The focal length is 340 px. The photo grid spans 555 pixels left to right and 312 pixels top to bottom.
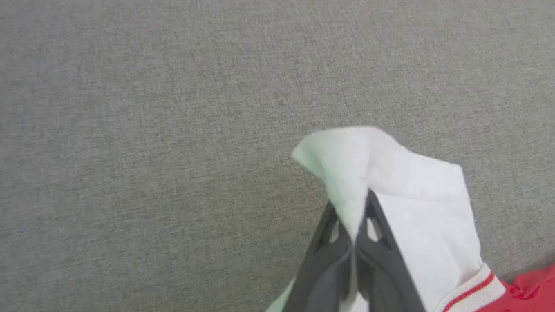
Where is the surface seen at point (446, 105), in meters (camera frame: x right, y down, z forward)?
(0.109, -0.034, 0.206)

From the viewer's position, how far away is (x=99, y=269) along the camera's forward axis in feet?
0.545

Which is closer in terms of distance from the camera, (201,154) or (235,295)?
(235,295)

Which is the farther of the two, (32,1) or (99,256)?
(32,1)

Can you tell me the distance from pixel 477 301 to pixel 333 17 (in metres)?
0.196

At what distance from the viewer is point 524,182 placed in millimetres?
192

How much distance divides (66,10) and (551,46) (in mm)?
334

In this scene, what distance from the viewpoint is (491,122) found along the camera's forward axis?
0.204 meters

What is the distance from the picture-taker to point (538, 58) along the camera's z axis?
0.228 m

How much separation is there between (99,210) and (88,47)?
0.092 m

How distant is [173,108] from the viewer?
194 mm

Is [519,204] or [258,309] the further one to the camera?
[519,204]

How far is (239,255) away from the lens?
6.69 inches

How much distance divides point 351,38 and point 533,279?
18.9 cm

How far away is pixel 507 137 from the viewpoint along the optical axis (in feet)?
0.660

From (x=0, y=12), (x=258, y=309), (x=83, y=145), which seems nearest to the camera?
(x=258, y=309)

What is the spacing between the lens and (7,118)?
0.187m

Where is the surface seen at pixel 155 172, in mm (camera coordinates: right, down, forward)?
(-60, 9, 181)

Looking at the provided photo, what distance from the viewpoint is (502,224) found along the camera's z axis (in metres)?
0.182

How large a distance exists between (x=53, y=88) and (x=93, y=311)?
0.114m

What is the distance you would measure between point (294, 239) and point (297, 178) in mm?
33

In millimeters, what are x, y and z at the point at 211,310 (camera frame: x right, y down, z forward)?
(-31, 73, 162)

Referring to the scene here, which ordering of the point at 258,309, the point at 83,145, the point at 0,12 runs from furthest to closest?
1. the point at 0,12
2. the point at 83,145
3. the point at 258,309
